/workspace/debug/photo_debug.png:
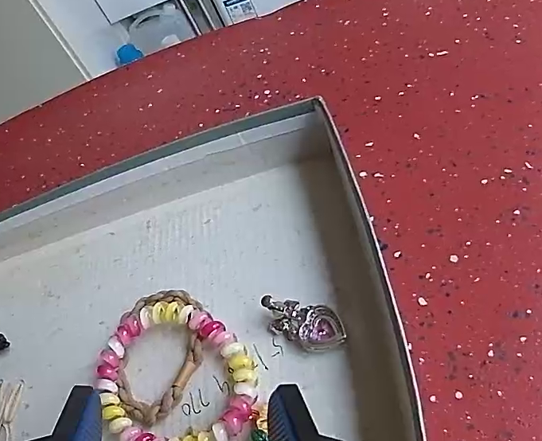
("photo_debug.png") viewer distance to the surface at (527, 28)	27.5 cm
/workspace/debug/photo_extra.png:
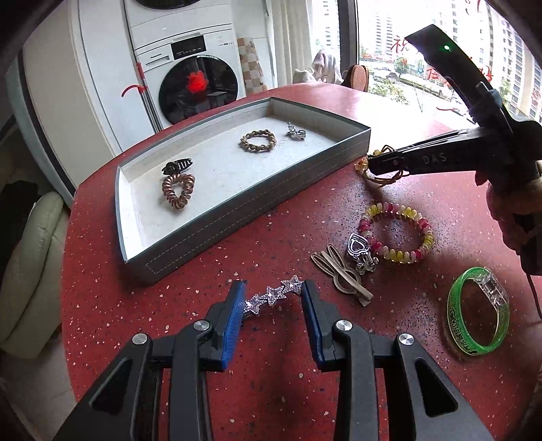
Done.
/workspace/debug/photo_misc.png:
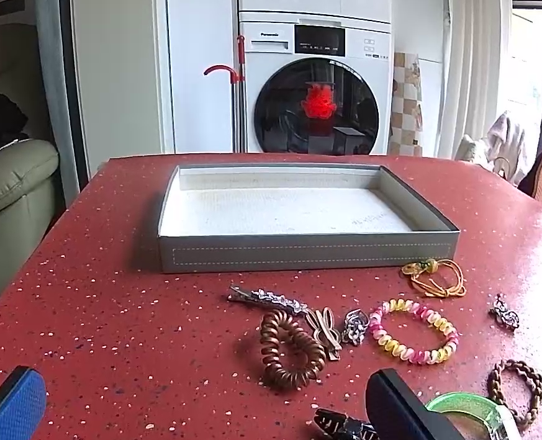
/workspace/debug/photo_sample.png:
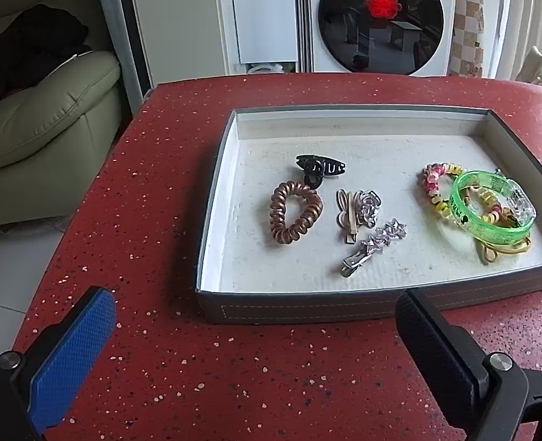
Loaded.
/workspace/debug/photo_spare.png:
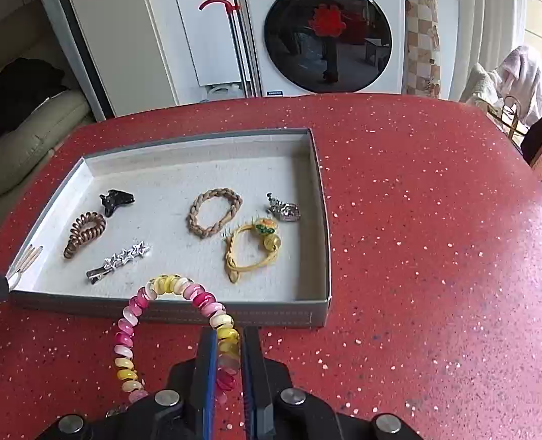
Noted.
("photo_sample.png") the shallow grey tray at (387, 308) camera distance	18.4 cm
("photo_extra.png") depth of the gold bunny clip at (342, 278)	13.9 cm
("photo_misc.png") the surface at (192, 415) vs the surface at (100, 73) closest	the surface at (192, 415)
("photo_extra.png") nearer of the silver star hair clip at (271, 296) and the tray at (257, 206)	the silver star hair clip
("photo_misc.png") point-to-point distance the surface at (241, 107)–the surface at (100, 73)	46.3 cm
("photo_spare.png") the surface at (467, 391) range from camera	16.2 cm
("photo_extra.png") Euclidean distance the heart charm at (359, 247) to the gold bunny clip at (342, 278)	2.9 cm
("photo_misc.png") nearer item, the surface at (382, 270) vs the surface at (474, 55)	the surface at (382, 270)
